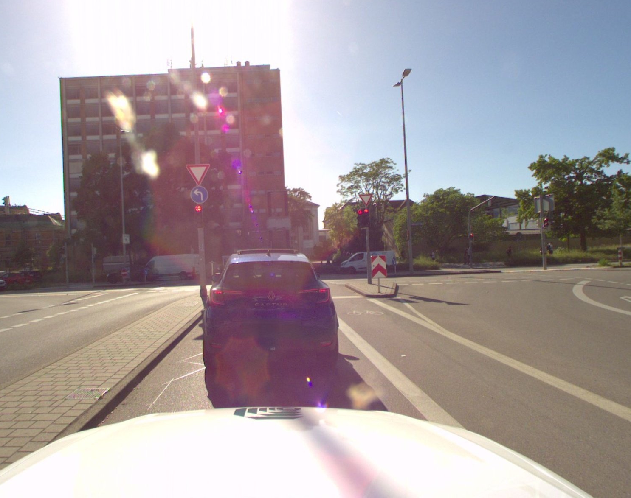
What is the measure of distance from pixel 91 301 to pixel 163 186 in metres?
37.4

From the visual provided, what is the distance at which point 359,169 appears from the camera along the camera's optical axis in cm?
6810

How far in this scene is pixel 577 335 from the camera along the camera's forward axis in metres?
7.90

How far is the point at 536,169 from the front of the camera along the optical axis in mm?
50827

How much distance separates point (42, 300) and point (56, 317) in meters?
7.91

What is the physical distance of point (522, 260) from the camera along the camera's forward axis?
39.9 meters

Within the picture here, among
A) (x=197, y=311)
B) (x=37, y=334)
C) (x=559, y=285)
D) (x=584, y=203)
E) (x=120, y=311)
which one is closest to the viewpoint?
(x=37, y=334)

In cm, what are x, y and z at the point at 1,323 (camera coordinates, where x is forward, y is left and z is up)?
(1015, 857, -199)

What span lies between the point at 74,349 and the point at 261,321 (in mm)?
3650

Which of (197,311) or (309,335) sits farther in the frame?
(197,311)

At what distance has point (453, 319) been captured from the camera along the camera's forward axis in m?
9.48

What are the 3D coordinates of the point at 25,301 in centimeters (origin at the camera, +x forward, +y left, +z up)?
(1674, 1294, -231)

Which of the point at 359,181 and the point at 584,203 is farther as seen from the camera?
the point at 359,181

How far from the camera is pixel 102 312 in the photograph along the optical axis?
11.4 m

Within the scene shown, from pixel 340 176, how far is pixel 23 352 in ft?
215

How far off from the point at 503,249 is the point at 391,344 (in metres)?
46.1

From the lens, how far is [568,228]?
4837 cm

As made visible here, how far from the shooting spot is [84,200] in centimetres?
4838

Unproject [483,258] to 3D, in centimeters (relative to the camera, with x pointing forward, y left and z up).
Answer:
(4693, -1756, -101)

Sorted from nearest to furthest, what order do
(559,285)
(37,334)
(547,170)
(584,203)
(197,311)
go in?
(37,334) → (197,311) → (559,285) → (584,203) → (547,170)

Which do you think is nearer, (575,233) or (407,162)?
(407,162)

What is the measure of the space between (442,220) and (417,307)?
1339 inches

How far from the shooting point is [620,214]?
40620mm
